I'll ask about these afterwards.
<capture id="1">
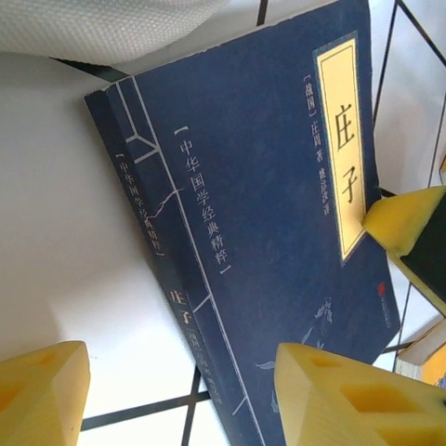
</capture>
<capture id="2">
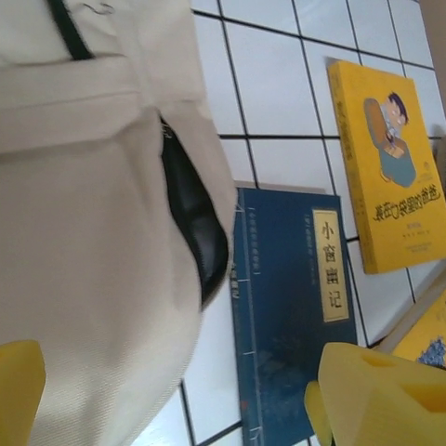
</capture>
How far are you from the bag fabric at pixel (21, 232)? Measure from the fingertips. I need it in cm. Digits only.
9.8
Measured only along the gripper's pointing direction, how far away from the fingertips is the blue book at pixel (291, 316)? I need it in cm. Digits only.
14.6
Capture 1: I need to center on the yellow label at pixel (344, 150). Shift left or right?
right
